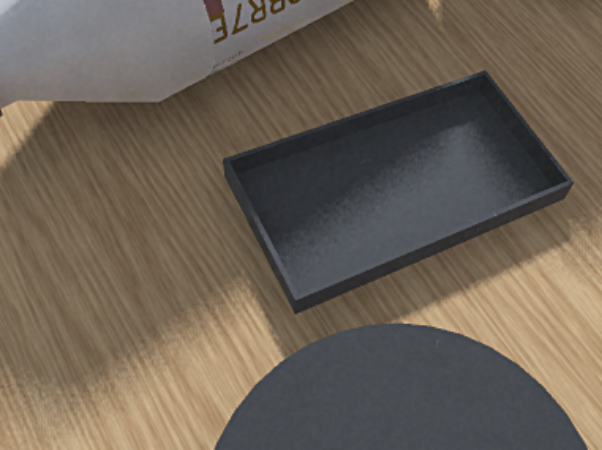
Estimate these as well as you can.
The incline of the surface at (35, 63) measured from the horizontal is 70°.
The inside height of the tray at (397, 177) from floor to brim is 8 mm.
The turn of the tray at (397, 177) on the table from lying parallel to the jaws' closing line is 29°.
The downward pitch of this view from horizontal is 58°.
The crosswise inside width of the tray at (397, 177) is 51 mm.
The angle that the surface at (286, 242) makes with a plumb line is 90°.
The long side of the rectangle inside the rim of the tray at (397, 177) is 97 mm.
